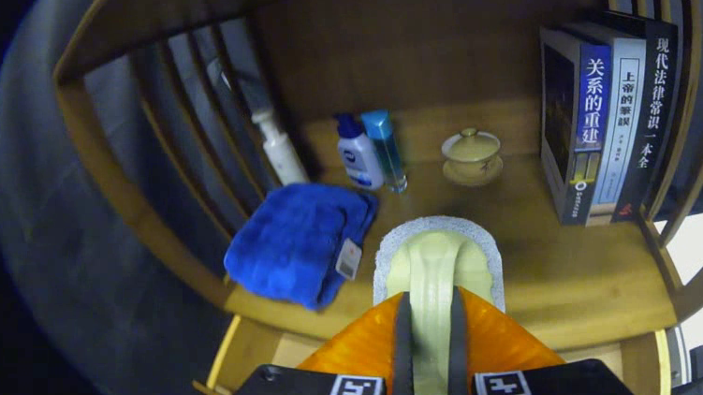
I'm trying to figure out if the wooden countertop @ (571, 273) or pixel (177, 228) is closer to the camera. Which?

The wooden countertop @ (571, 273) is nearer the lens.

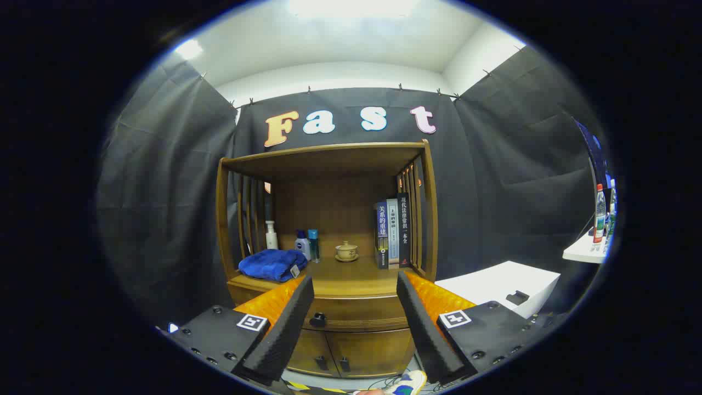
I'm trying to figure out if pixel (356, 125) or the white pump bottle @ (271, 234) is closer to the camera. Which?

The white pump bottle @ (271, 234) is nearer the lens.

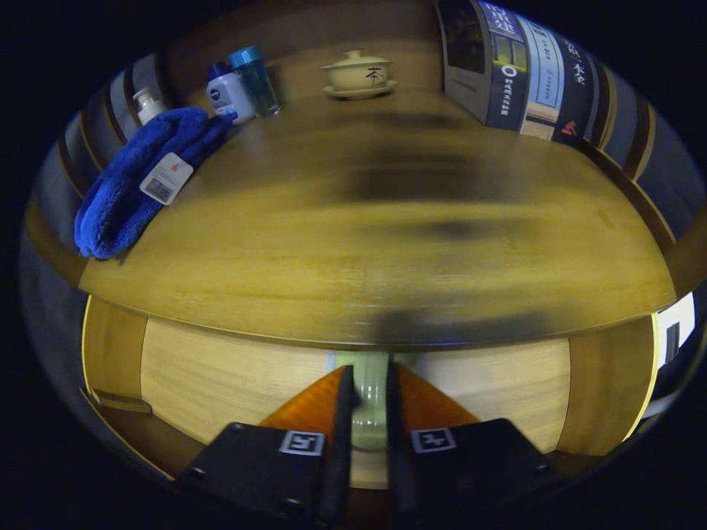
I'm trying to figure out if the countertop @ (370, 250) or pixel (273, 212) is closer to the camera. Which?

The countertop @ (370, 250) is nearer the lens.

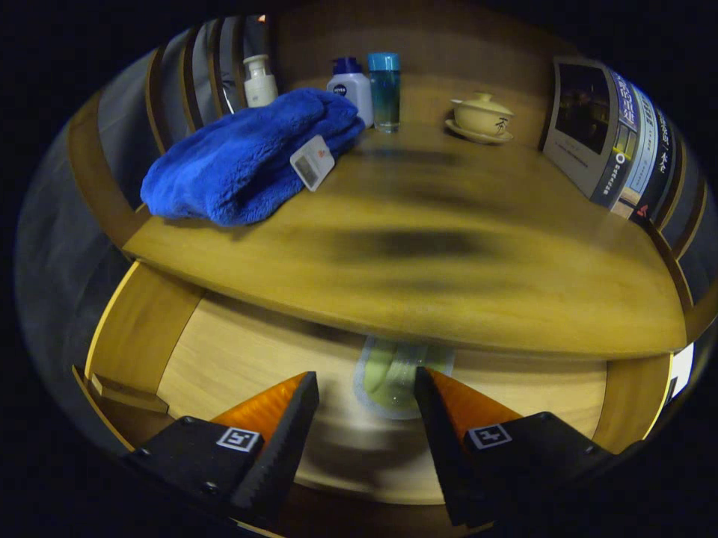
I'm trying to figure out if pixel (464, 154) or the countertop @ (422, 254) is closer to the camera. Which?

The countertop @ (422, 254) is nearer the lens.

